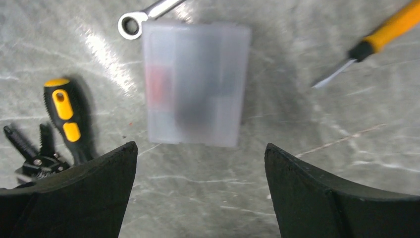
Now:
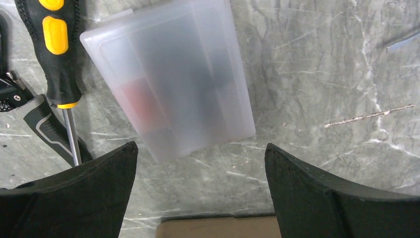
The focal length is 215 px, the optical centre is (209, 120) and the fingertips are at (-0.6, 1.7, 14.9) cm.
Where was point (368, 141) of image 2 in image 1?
[353, 163]
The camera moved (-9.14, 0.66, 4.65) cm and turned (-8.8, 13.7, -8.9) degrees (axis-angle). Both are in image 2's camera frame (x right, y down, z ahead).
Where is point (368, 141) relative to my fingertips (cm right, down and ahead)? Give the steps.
In image 1: (353, 163)
Lens distortion: small
With the camera's turn undone = (353, 163) rotated by (8.8, -13.7, 8.9) degrees = (281, 142)
Disparity in x = 281 - 368 = -87 px
Pixels from centre = 281 - 209 = 72 px
Depth = (focal length · move right - pixels from centre · move ahead) / disparity = (215 · (-9.14) - 72 · 4.65) / (-87) = (-1965.1 - 334.8) / (-87) = -2299.9 / (-87) = 26.4 cm
Right of the camera ≈ 19.9 cm
Down from the camera ≈ 2.6 cm
Offset = (right, down, depth) - fingertips = (19.9, 2.6, 26.4) - (-0.6, 1.7, 14.9) = (20.5, 0.9, 11.5) cm
Is that point where the fingertips would close? no
